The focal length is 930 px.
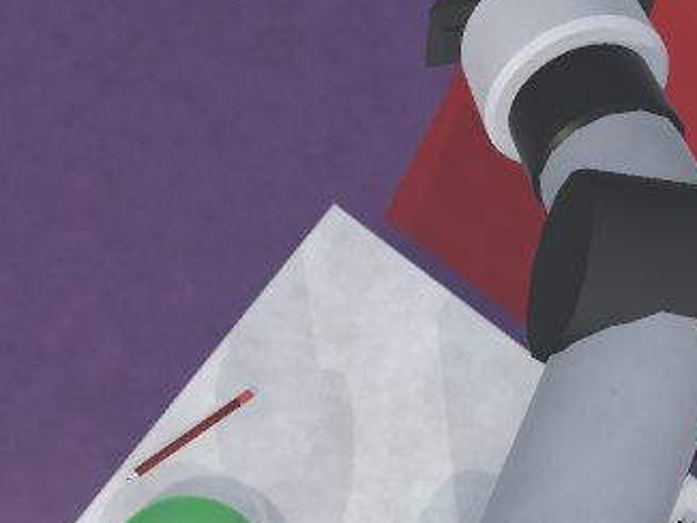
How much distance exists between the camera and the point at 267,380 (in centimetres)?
84.7

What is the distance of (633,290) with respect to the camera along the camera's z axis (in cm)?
35.3

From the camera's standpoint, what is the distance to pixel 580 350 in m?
0.36

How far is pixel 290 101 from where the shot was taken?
1.86 metres

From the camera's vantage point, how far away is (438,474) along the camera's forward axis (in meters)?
0.84

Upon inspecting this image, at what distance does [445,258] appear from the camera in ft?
5.88
